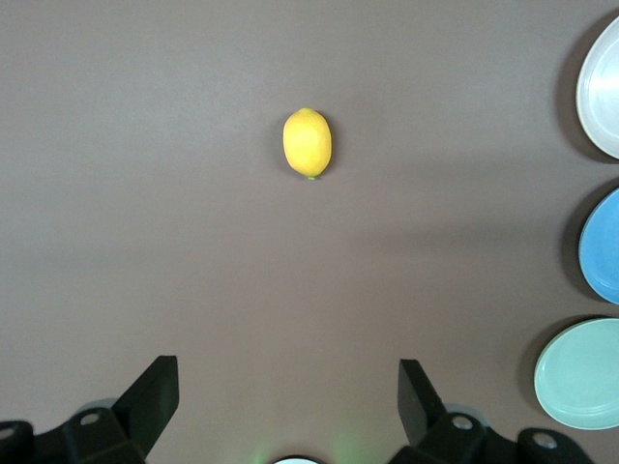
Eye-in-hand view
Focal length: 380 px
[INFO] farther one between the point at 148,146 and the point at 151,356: the point at 151,356
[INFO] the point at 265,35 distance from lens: 49.2 cm
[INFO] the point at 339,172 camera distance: 53.3 cm
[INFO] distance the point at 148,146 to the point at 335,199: 27.8 cm
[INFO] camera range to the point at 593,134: 48.7 cm
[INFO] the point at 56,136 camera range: 53.6 cm
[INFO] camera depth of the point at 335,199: 54.3 cm
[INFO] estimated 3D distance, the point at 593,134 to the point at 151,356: 73.3 cm
